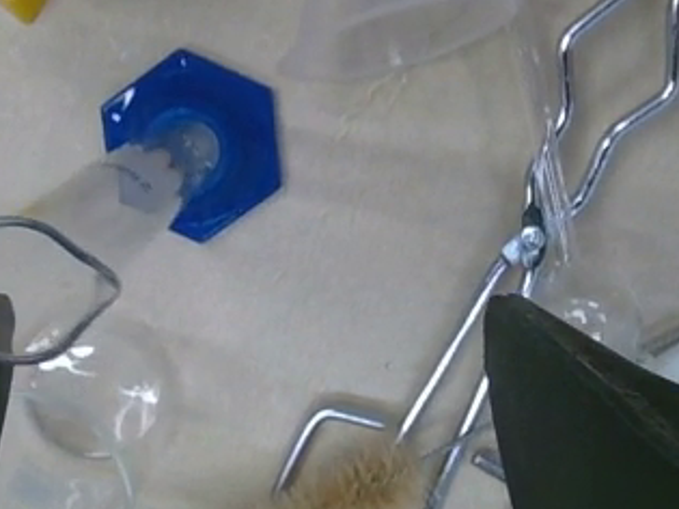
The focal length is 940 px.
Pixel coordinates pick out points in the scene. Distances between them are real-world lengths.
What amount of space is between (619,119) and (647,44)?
0.02m

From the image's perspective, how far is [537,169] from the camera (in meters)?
0.28

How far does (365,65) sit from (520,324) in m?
0.16

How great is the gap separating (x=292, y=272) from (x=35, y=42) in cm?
10.5

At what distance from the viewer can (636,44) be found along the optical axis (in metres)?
0.27

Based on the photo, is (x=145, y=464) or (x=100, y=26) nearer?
(x=100, y=26)

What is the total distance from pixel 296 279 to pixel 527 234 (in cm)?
7.0

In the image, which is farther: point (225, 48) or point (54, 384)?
point (54, 384)

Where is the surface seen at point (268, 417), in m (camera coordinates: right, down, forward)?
(-0.023, 0.052, 0.300)

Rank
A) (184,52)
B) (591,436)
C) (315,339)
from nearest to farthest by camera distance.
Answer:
(591,436) < (184,52) < (315,339)

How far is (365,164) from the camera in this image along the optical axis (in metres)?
0.28

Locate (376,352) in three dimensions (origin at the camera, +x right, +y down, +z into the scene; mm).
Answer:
(11, 30, 295)

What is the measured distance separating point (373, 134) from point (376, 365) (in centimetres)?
7.2

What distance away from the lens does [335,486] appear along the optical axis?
291 millimetres

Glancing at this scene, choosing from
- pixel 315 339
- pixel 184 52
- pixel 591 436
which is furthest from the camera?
pixel 315 339

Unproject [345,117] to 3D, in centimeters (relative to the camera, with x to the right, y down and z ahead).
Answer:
(0.1, -4.1, 27.8)

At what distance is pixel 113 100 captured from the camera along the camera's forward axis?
27.5 cm

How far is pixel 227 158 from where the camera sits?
272mm

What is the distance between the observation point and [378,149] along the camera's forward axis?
280 mm

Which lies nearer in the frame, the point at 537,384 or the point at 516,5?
the point at 537,384

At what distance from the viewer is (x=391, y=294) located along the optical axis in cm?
29.1

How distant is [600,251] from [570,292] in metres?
0.01

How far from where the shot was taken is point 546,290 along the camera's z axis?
11.41 inches
